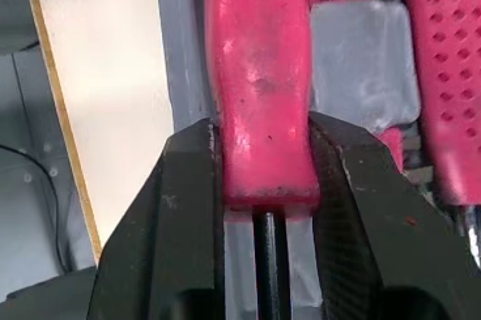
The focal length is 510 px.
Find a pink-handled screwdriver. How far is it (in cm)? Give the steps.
Position in the image: (254, 38)
Edge pixels: (221, 120), (307, 115)
Span in the image = sqrt((307 - 221)**2 + (120 - 115)**2) = 86 px
Real span ~ 1.5 cm
Distance from the camera = focal length * real span / span in the image = 510 * 1.5 / 86 = 8.9 cm
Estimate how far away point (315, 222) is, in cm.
8.8
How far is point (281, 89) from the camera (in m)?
0.089
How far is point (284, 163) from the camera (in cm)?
8.4
